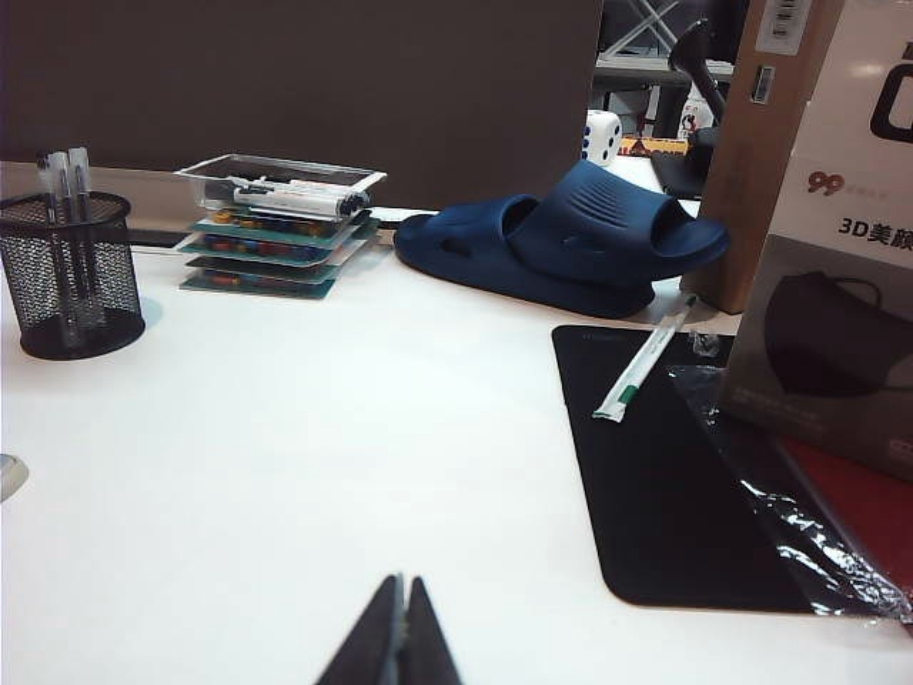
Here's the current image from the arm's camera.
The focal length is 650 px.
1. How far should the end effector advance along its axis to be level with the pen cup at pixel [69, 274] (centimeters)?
About 33.2 cm, forward only.
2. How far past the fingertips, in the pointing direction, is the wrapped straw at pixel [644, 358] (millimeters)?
Roughly 347 mm.
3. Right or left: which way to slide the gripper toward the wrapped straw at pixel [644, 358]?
From what I can see, right.
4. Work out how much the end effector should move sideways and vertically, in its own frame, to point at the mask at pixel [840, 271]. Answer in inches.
The sideways and vertical offset from the gripper's axis to the mask at pixel [840, 271] is 8.2 in to the right and 2.8 in down.
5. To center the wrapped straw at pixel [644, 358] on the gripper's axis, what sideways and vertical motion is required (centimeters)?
The gripper should go 13.6 cm to the right and 18.4 cm down.
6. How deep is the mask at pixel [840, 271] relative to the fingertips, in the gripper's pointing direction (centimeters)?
About 26.4 cm along the axis.
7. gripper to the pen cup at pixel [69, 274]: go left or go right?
The answer is left.
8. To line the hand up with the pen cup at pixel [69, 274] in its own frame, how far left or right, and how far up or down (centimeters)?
The in-plane displacement from the gripper axis to the pen cup at pixel [69, 274] amounts to 26.6 cm to the left and 11.1 cm down.
